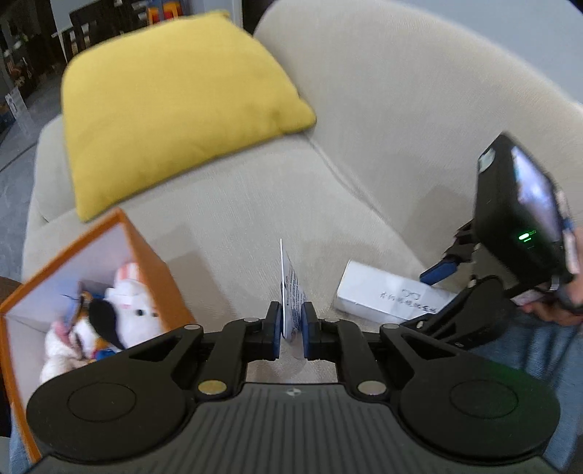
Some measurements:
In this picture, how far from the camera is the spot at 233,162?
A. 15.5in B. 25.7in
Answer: A.
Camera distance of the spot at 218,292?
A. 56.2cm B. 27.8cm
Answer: B.
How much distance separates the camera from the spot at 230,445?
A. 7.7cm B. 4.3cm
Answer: B.
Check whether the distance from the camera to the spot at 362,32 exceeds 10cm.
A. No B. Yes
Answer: B.
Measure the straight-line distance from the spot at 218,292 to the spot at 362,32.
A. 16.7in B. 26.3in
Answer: A.
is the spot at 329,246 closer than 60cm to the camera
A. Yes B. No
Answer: A.
